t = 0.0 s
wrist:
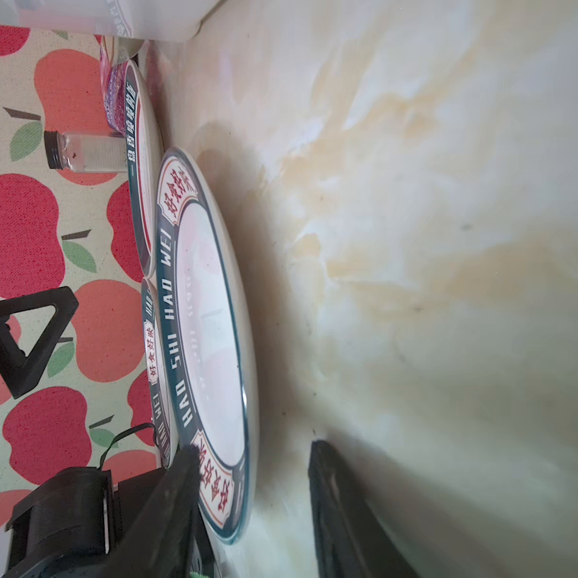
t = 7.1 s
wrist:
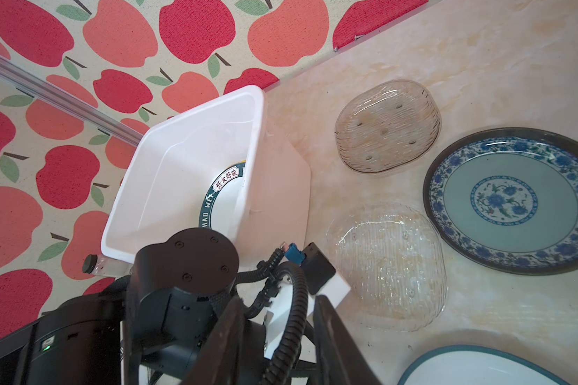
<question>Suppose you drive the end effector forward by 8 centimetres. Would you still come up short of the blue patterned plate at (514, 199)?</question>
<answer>yes</answer>
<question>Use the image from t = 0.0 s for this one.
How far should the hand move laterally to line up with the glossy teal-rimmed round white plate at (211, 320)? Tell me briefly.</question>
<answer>For the glossy teal-rimmed round white plate at (211, 320): 2.3 centimetres left.</answer>
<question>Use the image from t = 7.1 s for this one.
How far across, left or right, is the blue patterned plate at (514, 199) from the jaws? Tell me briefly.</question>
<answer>Roughly 25.9 centimetres right for the blue patterned plate at (514, 199).</answer>
